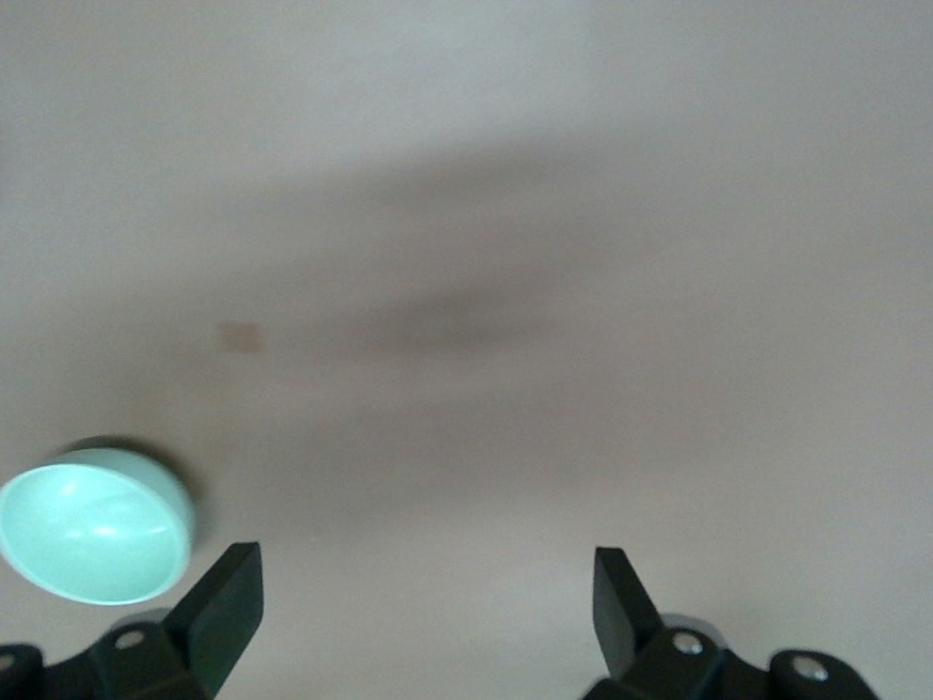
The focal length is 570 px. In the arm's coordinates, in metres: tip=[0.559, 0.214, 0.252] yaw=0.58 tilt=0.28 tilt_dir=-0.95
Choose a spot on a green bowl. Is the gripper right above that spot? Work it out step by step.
Green bowl: at (98, 521)
Going straight down, the gripper lands at: (446, 297)
Offset right in the image ≈ -0.283 m
Offset up in the image ≈ -0.177 m
Image right, in the arm's axes = (cos(yaw), sin(yaw)) = (cos(0.58), sin(0.58)) = (0.836, 0.548)
Image up, in the arm's axes = (-sin(yaw), cos(yaw)) = (-0.548, 0.836)
Move = offset right · image right + offset up · image up = -0.283 · (0.836, 0.548) + (-0.177) · (-0.548, 0.836) = (-0.140, -0.303) m
Target = tip + move = (0.559, 0.214) + (-0.140, -0.303) = (0.419, -0.089) m
Distance to move = √((-0.140)² + (-0.303)²) = 0.334 m
Lined up (within 0.02 m)? 0.334 ≥ 0.02, so no
